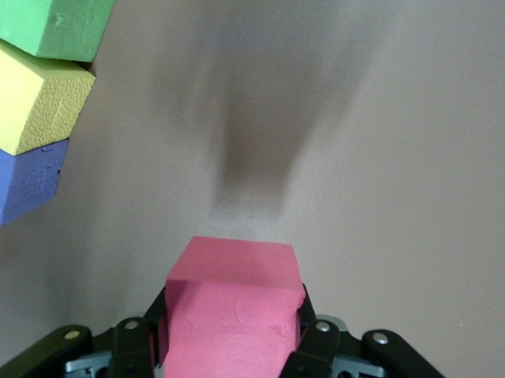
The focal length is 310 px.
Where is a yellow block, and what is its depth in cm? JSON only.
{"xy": [44, 92], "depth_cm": 19.0}
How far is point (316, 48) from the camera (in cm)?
22.0
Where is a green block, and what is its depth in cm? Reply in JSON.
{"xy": [57, 29], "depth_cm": 18.0}
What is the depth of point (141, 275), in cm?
30.1
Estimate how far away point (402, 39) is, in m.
0.215
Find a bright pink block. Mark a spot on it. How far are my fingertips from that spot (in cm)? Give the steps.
Where the fingertips would meet: at (235, 307), depth ≈ 16.4 cm
Bright pink block: at (235, 294), depth ≈ 12.8 cm
Forward = object depth - fingertip depth = 12.8 - 16.4 = -3.6 cm
Right of the fingertips ≈ 0.2 cm
Down from the fingertips ≈ -1.9 cm
Straight-line distance = √(forward² + right² + down²) = √((-3.6)² + 0.2² + (-1.9)²) = 4.1 cm
